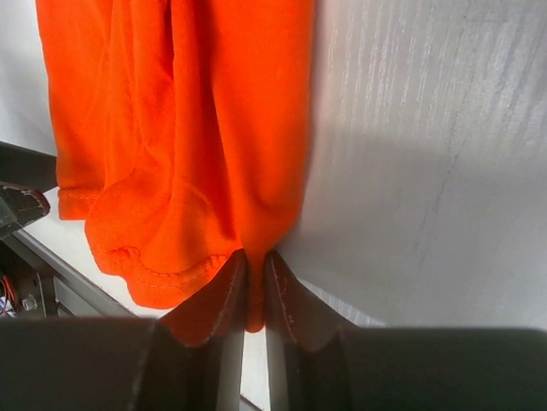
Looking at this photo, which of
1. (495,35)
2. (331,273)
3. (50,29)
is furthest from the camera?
(50,29)

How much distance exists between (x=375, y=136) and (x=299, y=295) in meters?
0.05

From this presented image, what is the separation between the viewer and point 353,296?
0.14m

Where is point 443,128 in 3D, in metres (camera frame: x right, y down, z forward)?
(0.045, -0.020, 0.106)

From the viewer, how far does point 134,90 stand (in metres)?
0.15

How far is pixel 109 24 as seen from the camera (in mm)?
166

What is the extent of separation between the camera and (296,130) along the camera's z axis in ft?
0.42

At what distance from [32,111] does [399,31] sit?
0.24 meters

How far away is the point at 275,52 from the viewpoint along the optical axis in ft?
0.40

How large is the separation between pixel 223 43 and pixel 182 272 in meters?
0.09

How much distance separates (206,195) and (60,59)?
0.12m

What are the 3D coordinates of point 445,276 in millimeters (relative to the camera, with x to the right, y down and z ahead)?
(50, 21, 116)

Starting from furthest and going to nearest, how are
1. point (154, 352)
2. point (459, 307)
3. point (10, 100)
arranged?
point (10, 100) → point (459, 307) → point (154, 352)

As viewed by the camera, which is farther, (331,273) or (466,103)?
(331,273)

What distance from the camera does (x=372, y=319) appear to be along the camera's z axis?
135 mm

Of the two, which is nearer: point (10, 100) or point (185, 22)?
point (185, 22)

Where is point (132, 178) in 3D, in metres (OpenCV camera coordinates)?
(-0.059, -0.011, 0.163)

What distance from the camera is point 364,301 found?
0.14 meters

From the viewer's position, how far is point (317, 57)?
4.83 inches

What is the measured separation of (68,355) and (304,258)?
118 mm

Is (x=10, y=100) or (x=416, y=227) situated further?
(x=10, y=100)

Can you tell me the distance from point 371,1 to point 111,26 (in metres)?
0.11

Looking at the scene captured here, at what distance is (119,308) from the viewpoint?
24.4 centimetres
